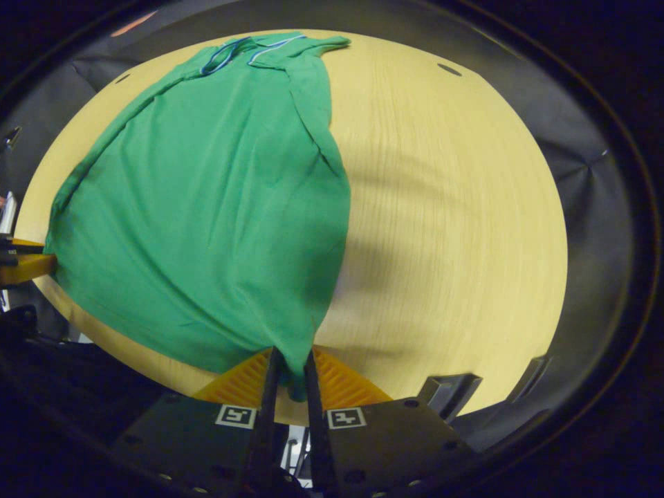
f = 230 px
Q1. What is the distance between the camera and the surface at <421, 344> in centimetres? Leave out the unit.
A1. 13.2

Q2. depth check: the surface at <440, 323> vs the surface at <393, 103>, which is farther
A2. surface at <393, 103>

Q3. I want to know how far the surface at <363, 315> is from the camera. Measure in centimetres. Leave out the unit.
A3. 13.4

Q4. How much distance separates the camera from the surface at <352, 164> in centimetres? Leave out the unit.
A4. 15.5

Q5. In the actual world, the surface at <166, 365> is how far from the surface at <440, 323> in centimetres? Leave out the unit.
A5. 21.7

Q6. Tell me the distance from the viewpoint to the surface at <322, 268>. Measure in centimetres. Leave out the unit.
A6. 13.7

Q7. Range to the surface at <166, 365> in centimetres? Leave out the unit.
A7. 12.0

